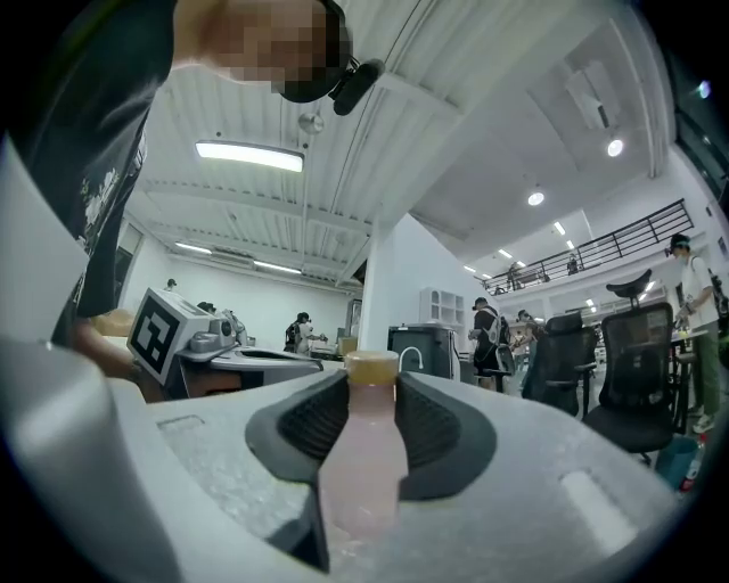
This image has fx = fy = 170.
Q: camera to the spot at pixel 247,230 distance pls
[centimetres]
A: ~299.6 centimetres
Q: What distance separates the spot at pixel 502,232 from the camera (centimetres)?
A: ~552.1 centimetres
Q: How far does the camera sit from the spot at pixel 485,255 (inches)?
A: ~258.6 inches
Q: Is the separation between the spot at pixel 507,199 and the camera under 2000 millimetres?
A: No
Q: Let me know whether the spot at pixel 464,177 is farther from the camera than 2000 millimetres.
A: Yes
